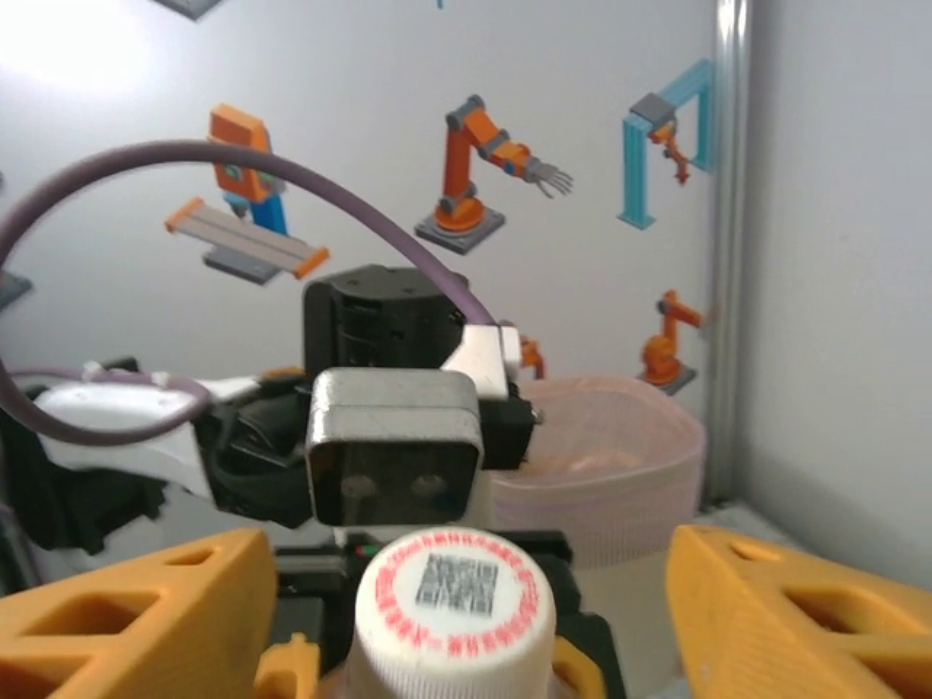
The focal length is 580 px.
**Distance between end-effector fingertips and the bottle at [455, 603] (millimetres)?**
About 8 millimetres

